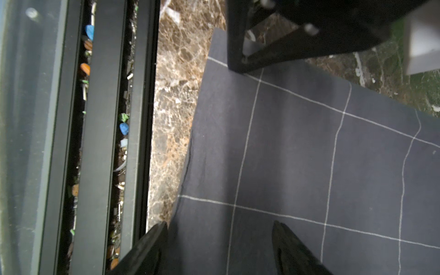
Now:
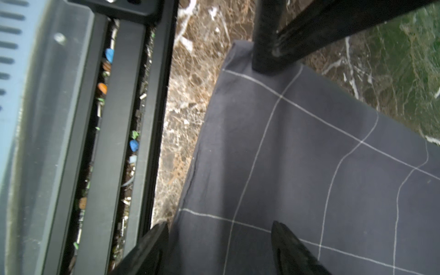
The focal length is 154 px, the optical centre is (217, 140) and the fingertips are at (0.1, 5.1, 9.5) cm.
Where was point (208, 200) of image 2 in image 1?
[207, 185]
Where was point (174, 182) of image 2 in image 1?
[169, 164]
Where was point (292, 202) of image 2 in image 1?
[293, 182]
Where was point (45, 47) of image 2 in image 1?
[17, 24]
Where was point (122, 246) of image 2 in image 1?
[119, 231]
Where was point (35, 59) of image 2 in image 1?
[8, 38]
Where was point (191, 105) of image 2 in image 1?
[182, 82]
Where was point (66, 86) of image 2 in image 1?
[45, 67]
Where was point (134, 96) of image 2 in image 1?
[120, 75]
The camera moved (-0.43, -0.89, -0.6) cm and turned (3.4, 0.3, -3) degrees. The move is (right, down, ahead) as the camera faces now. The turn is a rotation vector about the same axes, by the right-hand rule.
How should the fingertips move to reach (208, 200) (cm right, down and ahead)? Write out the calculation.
In image 1: (207, 185)
Lens distortion: small, but non-square pixels can throw off triangulation
Estimated depth ≈ 12.5 cm
Right of the camera ≈ -0.7 cm
Down from the camera ≈ 4.6 cm
Offset = (right, down, depth) - fingertips = (-0.7, 4.6, 12.5) - (0.1, 5.1, 9.5) = (-0.8, -0.5, 3.0) cm
Between the fingers? no
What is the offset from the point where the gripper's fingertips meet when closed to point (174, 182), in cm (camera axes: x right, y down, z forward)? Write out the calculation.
In image 1: (169, 164)
Lens distortion: small, but non-square pixels can throw off triangulation
Estimated depth ≈ 12.4 cm
Right of the camera ≈ -3.4 cm
Down from the camera ≈ 3.2 cm
Offset = (right, down, depth) - fingertips = (-3.4, 3.2, 12.4) - (0.1, 5.1, 9.5) = (-3.5, -1.9, 2.9) cm
Between the fingers? no
